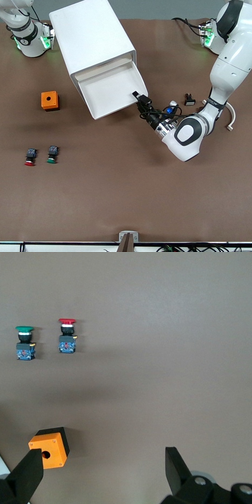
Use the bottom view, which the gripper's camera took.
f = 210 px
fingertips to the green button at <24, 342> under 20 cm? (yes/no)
no
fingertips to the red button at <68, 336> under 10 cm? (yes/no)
no
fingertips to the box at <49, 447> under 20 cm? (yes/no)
no
